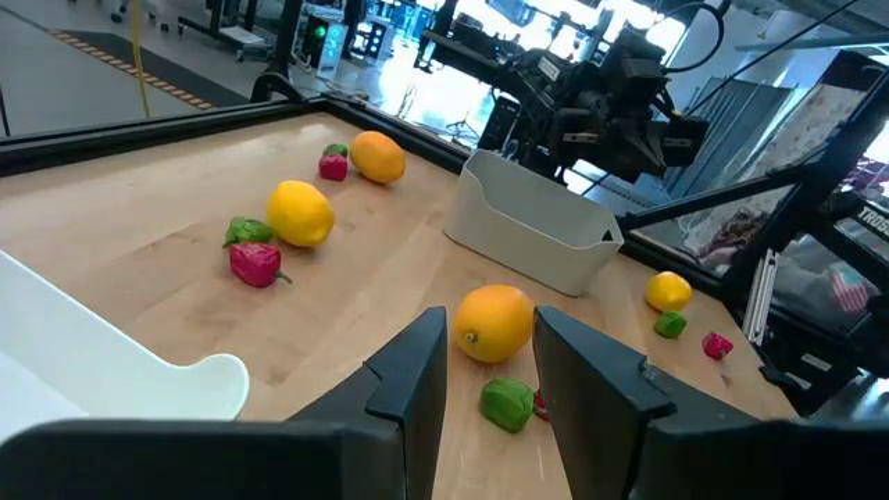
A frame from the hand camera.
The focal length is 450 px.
Question: How far sideways must you move the gripper to be aligned with the orange at (495, 313) in cm? Positive means right.
Answer: 2.3

Question: Is the yellow lemon at (300, 214) at a distance of less than 50 cm from the tips of the gripper fingers?
Answer: yes

Question: Would the orange at (495, 313) remain out ahead of the end effector after it moves 12 cm forward?
Answer: yes

